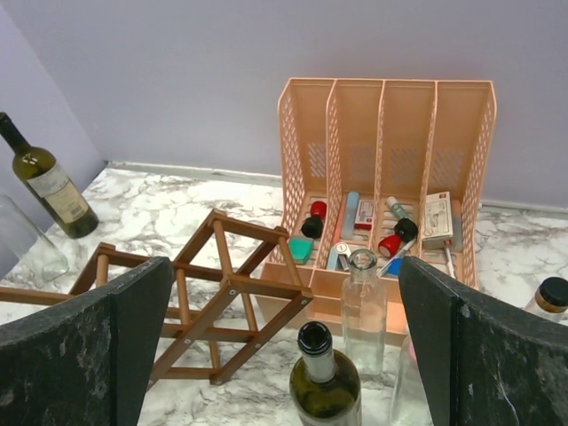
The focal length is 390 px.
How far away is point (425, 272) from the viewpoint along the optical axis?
119mm

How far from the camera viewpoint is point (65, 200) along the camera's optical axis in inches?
31.29

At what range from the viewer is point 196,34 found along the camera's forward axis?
2.308 ft

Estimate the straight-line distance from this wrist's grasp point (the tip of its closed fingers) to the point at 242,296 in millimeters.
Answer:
462

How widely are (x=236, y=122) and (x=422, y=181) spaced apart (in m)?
0.41

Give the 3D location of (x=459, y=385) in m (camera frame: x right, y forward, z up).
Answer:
(0.043, 0.092, -0.042)

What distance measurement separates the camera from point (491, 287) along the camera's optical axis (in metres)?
0.63

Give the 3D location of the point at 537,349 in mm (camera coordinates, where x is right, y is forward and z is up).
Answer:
(42, 62, -23)

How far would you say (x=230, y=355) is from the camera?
62.3cm

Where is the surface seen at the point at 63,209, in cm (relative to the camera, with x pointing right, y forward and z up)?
(-45.1, 80.4, 0.8)

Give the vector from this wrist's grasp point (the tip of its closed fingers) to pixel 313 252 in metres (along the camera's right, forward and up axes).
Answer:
(0.056, 0.586, -0.056)

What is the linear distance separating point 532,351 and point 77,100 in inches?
42.43

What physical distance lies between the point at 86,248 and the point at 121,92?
354mm

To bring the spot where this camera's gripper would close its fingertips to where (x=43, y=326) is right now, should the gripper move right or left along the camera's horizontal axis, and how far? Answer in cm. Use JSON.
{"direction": "left", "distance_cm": 5.3}

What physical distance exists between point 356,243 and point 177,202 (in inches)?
16.88

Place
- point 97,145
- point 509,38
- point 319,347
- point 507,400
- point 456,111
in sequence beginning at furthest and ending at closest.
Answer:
point 97,145 > point 456,111 > point 509,38 > point 319,347 > point 507,400

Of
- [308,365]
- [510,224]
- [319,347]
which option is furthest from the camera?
[510,224]

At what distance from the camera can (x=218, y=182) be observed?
36.71 inches

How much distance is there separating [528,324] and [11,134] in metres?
0.84

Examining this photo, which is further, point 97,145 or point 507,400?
point 97,145

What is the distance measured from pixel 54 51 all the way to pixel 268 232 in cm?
67.8

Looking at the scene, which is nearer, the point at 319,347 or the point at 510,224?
the point at 319,347

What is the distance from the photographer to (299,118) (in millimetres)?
707

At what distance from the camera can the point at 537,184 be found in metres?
0.71

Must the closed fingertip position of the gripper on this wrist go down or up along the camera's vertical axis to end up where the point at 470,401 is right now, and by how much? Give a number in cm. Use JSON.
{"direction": "down", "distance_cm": 2.4}

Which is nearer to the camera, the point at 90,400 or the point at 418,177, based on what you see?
the point at 90,400

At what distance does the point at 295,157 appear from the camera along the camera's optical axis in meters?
0.72
